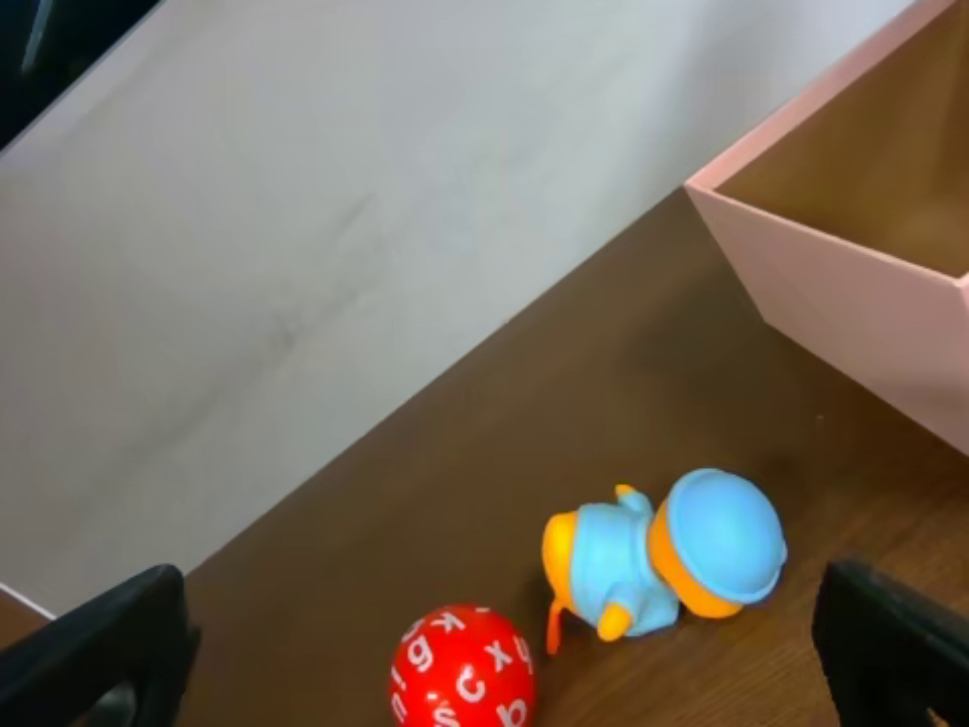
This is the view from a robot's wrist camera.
From the fingertips, the distance to the red ball comes to 0.192 meters.
Along where the gripper points, the separation between its tips and the blue-orange duck toy is 0.141 meters.
Seen from the wrist camera, the blue-orange duck toy is offset from the fingertips by 0.054 meters right.
